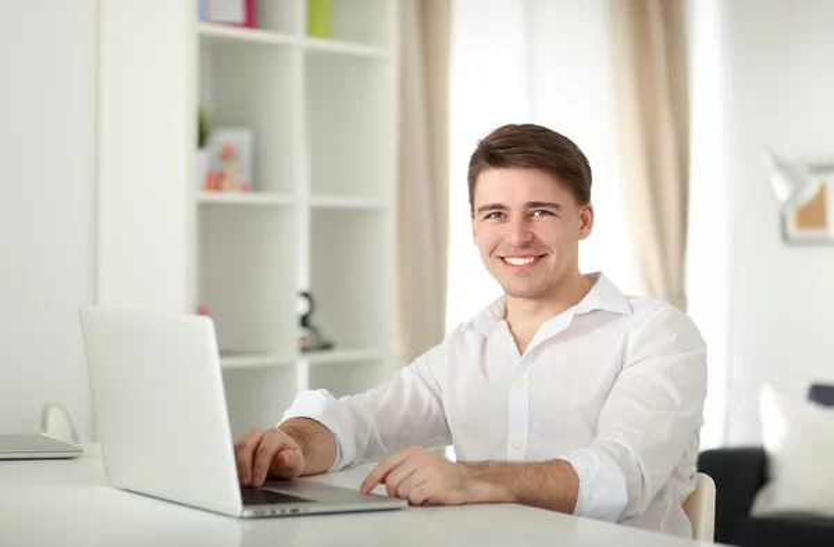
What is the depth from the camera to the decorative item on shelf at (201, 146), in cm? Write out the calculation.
Opposite edges: (203, 108), (201, 189)
Real size across the line of sight ≈ 26.0 cm
Size in the image = √((203 - 201)² + (189 - 108)²) = 81 px
Focal length ≈ 1310 px
Distance = focal length · real size / size in the image = 1310 · 26.0 / 81 = 420.5 cm
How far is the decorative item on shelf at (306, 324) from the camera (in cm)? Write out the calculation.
Opposite edges: (307, 290), (310, 351)
Real size across the line of sight ≈ 20.7 cm
Size in the image = √((310 - 307)² + (351 - 290)²) = 61 px
Distance = focal length · real size / size in the image = 1310 · 20.7 / 61 = 444.5 cm
